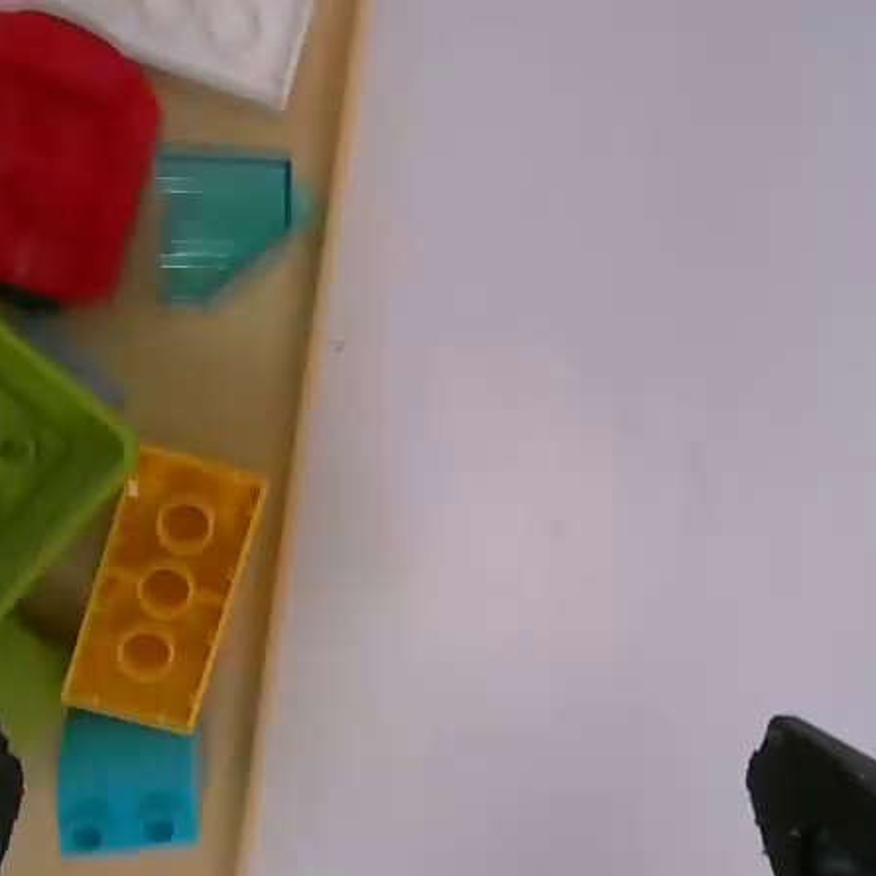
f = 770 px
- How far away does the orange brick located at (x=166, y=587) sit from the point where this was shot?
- About 18.3 cm
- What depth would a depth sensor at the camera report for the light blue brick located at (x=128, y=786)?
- About 18.2 cm
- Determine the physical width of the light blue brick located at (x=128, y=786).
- About 3.3 cm
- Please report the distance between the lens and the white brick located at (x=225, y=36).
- About 18.0 cm
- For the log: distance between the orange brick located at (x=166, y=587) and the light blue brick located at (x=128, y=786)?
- About 4.8 cm
